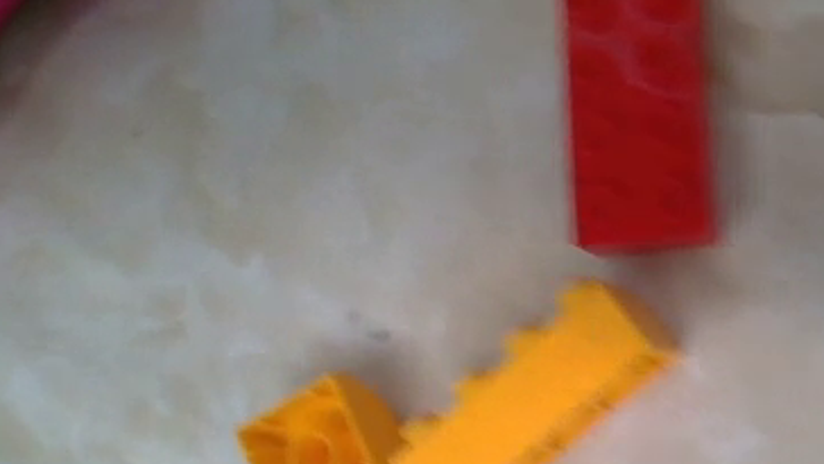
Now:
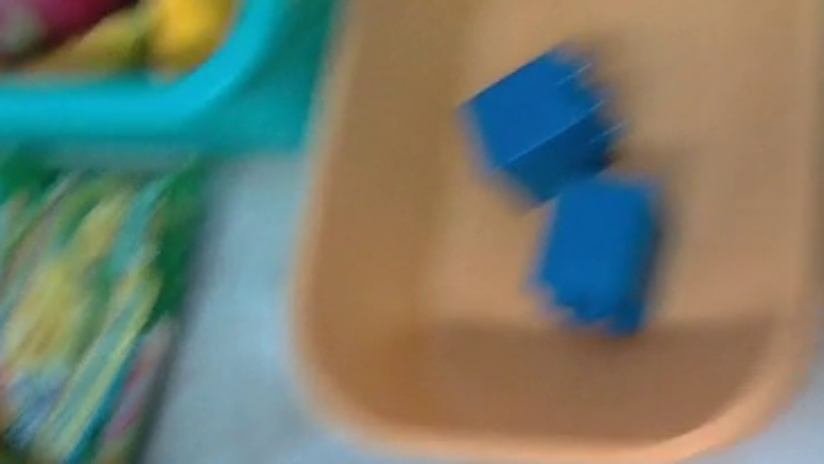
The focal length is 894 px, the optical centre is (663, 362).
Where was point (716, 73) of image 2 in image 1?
out of view
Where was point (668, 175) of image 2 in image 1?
out of view
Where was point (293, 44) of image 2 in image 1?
out of view
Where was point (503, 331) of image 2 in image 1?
out of view
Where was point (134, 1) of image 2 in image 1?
out of view
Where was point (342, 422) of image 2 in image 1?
out of view
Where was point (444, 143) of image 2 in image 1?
out of view
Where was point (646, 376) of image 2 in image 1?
out of view
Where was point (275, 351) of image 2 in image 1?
out of view
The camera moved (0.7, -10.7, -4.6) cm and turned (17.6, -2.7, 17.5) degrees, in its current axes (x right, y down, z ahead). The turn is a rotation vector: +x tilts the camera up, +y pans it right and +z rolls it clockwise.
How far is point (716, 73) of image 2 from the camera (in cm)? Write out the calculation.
In image 1: out of view, so can't triangulate
Depth by eye ≈ 31.6 cm
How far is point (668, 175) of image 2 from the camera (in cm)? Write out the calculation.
In image 1: out of view, so can't triangulate
Depth by eye ≈ 31.3 cm
